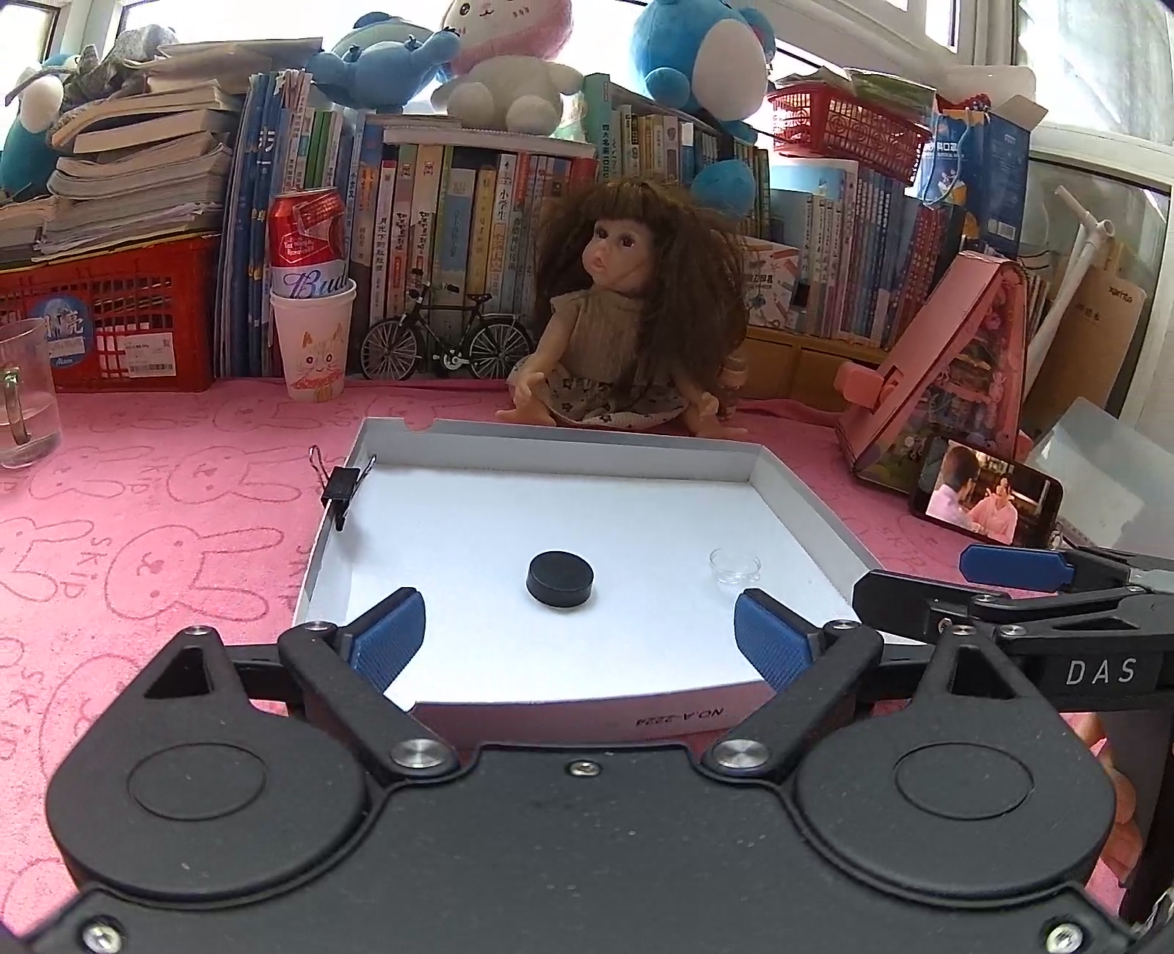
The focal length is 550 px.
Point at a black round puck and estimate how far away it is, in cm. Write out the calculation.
Position in the image: (560, 578)
Edges: (527, 573), (592, 585)
Apparent span = sqrt((592 - 527)^2 + (585 - 573)^2) = 66 px
Physical span ≈ 3.3 cm
Distance from the camera = focal length * physical span / apparent span = 550 * 3.3 / 66 = 27.5 cm
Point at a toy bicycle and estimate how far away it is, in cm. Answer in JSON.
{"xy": [448, 342], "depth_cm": 52.2}
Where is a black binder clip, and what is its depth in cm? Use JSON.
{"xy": [343, 485], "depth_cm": 26.9}
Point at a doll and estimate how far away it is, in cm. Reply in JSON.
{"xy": [624, 309], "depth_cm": 45.8}
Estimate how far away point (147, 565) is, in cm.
22.4
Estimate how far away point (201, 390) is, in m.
0.424
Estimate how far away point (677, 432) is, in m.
0.498
